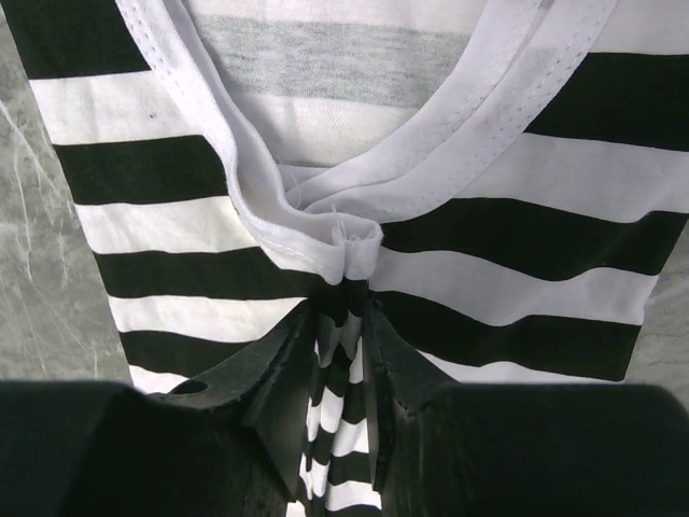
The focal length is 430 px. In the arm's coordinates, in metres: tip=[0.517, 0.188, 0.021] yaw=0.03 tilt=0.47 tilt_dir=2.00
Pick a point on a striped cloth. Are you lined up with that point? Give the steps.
Striped cloth: pixel (518, 275)
Where the gripper would land: (337, 308)
Gap right in the picture: about 0.059 m
Gap up in the picture: about 0.017 m
Picture right, in the arm's axes = (cos(yaw), sin(yaw)) = (cos(0.03), sin(0.03)) = (1.000, 0.030)
Picture up, in the arm's axes = (-sin(yaw), cos(yaw)) = (-0.030, 1.000)
Move = gap right * picture right + gap up * picture up = 0.059 * (1.000, 0.030) + 0.017 * (-0.030, 1.000) = (0.058, 0.019) m
Goal = tip + move = (0.517, 0.188) + (0.058, 0.019) = (0.575, 0.207) m
Distance to move = sqrt(0.058^2 + 0.019^2) = 0.061 m
Lined up (within 0.02 m)? 0.061 >= 0.02, so no
